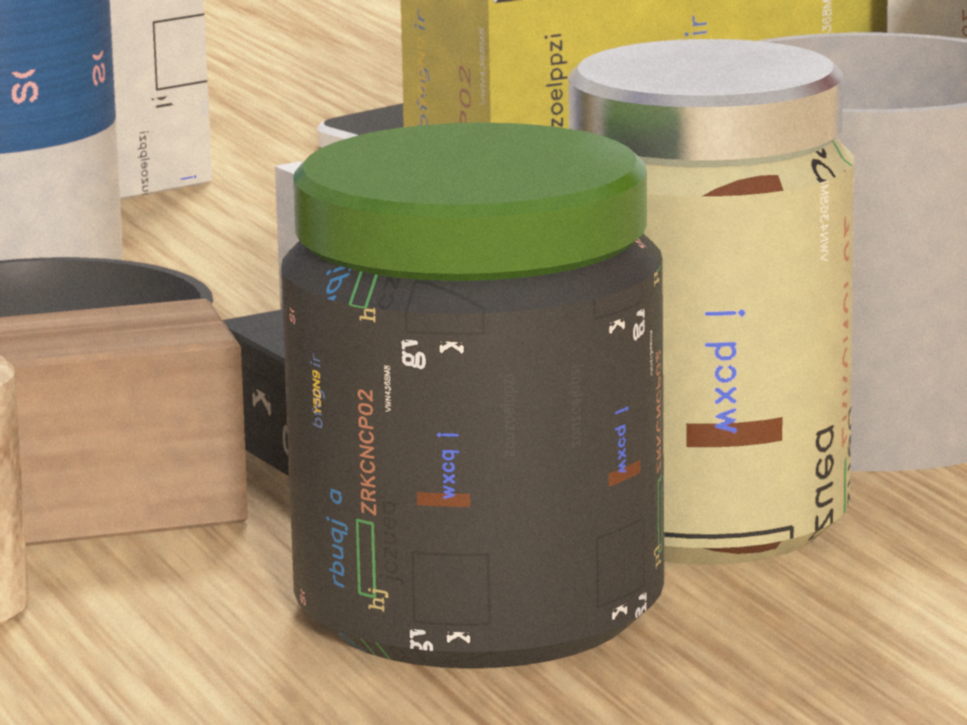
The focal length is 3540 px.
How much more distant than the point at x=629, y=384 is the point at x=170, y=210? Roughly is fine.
roughly 348 mm
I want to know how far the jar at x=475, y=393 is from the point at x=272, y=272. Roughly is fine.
roughly 305 mm
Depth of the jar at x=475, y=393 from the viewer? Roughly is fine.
roughly 672 mm
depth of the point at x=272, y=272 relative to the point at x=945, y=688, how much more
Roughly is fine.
roughly 289 mm
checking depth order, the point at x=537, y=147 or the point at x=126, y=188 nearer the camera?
the point at x=537, y=147
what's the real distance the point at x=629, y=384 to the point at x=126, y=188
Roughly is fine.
roughly 389 mm
